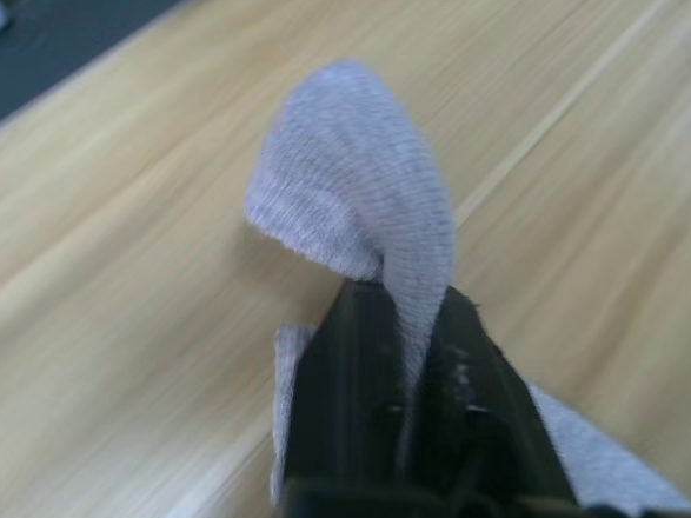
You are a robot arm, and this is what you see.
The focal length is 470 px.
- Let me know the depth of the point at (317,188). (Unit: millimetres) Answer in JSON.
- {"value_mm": 82}
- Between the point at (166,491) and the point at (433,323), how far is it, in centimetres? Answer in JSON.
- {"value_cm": 6.9}
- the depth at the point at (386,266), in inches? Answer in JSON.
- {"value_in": 2.9}
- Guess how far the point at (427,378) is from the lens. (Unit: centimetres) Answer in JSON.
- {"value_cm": 6.6}
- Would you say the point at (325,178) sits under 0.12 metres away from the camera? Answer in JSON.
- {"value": true}
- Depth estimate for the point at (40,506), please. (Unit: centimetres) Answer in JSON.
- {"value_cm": 9.3}
